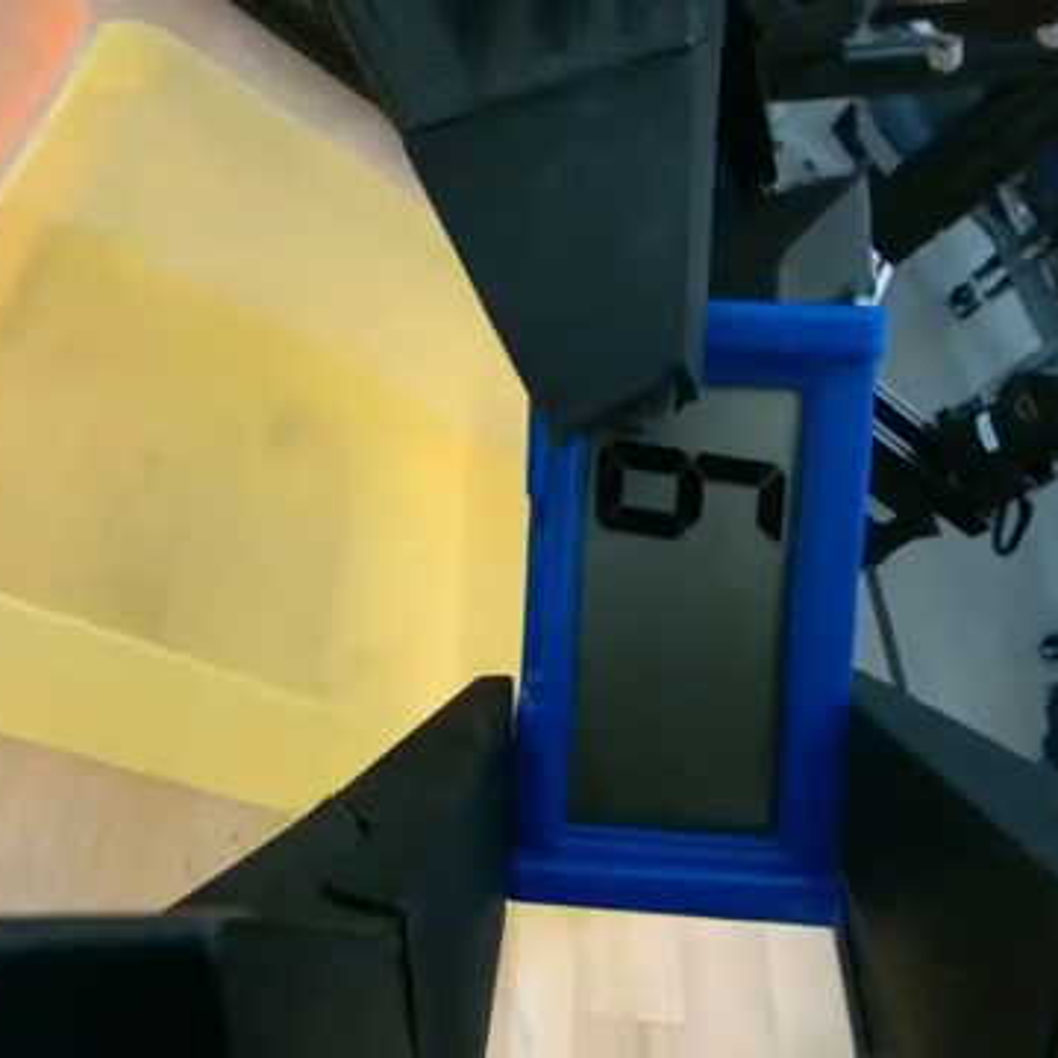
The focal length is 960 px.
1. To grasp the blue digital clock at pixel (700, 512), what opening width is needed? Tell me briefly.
I'd say 0.032 m.
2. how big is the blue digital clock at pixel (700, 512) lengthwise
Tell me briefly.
Best guess, 0.059 m.
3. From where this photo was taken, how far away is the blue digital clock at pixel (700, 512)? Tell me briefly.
Roughly 0.094 m.
